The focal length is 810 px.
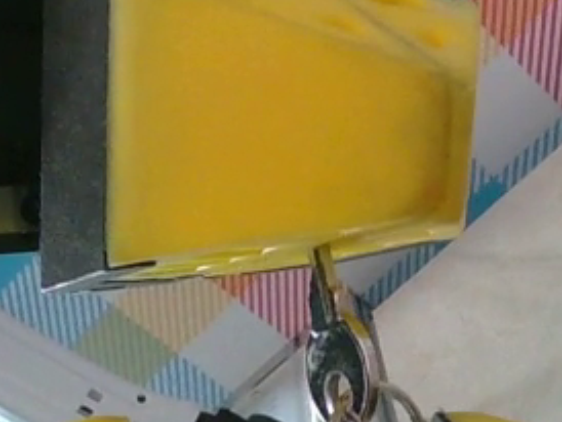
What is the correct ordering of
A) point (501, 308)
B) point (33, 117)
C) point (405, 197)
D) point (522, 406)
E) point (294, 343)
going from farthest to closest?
point (294, 343)
point (501, 308)
point (522, 406)
point (33, 117)
point (405, 197)

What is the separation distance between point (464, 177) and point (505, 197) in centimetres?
63.8

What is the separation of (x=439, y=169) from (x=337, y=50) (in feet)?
0.051

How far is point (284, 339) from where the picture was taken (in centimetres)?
82.5

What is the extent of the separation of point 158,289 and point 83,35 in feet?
2.335

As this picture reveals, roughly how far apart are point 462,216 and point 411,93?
0.046ft

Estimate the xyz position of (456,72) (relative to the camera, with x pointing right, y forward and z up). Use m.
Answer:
(0.017, 0.079, 0.014)

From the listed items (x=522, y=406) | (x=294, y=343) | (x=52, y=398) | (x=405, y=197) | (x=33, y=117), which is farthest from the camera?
(x=294, y=343)

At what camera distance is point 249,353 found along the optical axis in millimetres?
829

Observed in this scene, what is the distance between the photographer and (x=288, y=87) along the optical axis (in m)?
0.081

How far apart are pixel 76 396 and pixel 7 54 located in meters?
0.355

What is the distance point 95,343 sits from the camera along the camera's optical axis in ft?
2.673

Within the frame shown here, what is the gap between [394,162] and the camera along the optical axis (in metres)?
0.080

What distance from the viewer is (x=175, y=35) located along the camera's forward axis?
8.2 centimetres

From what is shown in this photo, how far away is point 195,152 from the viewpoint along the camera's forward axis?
8.4 centimetres

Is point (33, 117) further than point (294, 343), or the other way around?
point (294, 343)

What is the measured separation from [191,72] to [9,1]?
61 millimetres

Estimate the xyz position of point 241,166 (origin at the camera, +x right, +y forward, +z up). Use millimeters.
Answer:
(-4, 84, 5)

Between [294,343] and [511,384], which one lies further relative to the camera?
[294,343]

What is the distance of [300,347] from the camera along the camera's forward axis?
2.637ft

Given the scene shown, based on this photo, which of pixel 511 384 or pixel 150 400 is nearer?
pixel 150 400

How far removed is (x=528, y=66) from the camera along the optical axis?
2.332 ft

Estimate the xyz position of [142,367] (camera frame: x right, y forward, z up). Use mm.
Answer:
(-140, 829, -158)
